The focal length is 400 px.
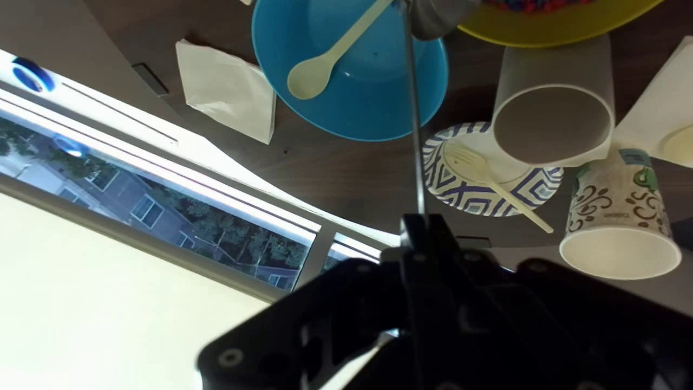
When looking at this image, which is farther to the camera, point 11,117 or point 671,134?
point 11,117

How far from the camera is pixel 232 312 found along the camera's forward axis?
86.4 centimetres

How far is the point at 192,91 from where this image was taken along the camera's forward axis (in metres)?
0.513

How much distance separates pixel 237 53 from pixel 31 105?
0.961 metres

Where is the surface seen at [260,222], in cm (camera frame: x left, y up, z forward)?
(26.0, -7.5, 115.9)

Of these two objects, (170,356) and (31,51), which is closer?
(170,356)

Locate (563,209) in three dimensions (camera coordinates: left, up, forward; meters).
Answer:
(-0.254, -0.016, 0.472)

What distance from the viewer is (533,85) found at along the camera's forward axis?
261 millimetres

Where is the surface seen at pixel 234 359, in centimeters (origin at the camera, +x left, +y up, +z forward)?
(2.4, -3.5, 8.4)

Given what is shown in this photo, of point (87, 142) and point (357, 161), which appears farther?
point (87, 142)

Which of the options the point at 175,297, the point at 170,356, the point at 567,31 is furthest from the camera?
the point at 175,297

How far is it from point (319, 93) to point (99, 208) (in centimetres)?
95.6

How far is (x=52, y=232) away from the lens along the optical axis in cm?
85.9

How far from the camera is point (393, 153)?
50.4 centimetres

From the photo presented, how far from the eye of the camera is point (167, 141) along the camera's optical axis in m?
1.054

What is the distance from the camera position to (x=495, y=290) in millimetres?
103

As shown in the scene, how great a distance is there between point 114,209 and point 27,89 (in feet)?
1.280

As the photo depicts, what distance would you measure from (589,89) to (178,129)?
0.947 meters

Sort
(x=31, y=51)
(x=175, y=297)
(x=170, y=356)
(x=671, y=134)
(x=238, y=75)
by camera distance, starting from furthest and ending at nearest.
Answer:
1. (x=31, y=51)
2. (x=175, y=297)
3. (x=170, y=356)
4. (x=238, y=75)
5. (x=671, y=134)

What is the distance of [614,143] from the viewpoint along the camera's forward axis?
383 millimetres

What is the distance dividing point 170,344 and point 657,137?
86.0cm

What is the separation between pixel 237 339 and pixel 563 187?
0.449 meters

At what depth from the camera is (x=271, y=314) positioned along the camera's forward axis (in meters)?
0.099
